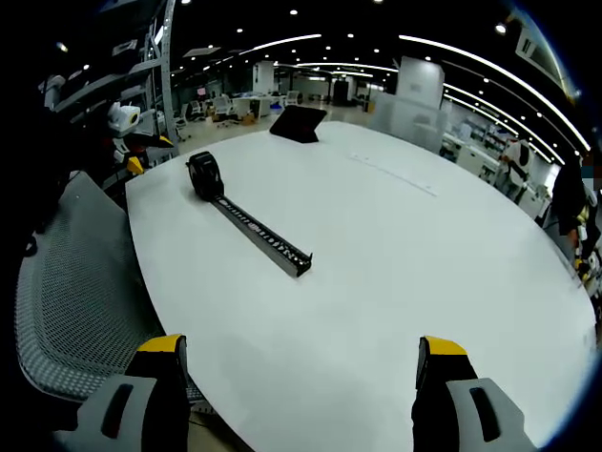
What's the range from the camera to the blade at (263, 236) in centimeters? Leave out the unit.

27.1

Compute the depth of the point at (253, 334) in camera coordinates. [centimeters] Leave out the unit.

17.0

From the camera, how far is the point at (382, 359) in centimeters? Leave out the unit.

15.0

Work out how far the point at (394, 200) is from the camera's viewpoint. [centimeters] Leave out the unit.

35.6

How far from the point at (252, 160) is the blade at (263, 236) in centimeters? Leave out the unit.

28.1

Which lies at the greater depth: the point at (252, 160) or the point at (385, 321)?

point at (252, 160)

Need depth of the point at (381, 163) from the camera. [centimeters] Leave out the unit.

49.5

